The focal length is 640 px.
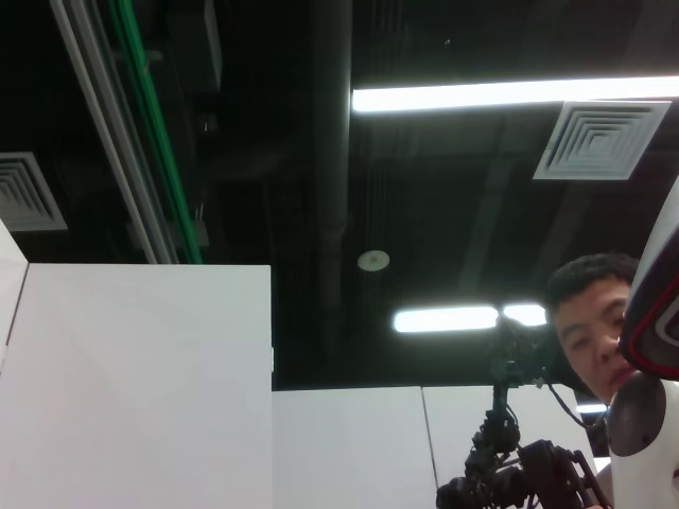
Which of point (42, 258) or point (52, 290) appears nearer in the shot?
point (52, 290)

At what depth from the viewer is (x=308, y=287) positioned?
4.028 meters

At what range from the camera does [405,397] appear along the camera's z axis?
1.615 meters

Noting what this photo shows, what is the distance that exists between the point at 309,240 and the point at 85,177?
1242 mm

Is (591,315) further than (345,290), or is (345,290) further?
(345,290)

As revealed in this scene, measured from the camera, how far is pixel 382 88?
2.966m

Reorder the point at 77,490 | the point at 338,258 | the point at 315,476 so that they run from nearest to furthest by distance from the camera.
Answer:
1. the point at 77,490
2. the point at 315,476
3. the point at 338,258

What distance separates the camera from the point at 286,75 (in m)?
2.934

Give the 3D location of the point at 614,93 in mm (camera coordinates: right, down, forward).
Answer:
(1289, -749, 2981)

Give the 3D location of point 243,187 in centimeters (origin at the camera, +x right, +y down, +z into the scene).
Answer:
(-47.1, -37.5, 342.6)

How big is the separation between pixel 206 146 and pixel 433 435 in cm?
214.1

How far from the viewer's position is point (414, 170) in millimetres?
3355

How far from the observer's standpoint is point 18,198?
10.254 ft

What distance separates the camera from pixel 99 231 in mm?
3325

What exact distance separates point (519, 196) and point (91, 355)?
290.9 centimetres

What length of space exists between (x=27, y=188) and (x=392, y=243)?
1.929 metres

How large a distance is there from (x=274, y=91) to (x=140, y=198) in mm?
809

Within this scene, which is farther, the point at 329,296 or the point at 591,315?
the point at 329,296

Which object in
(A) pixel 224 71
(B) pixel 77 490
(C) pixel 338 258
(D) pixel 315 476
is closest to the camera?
(B) pixel 77 490

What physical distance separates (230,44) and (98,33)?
1.807 ft

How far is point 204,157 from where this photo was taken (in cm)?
327.5

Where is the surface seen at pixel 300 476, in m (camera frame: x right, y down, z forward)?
(-0.070, 0.485, 1.436)

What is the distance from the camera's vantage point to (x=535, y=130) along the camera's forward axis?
3166mm
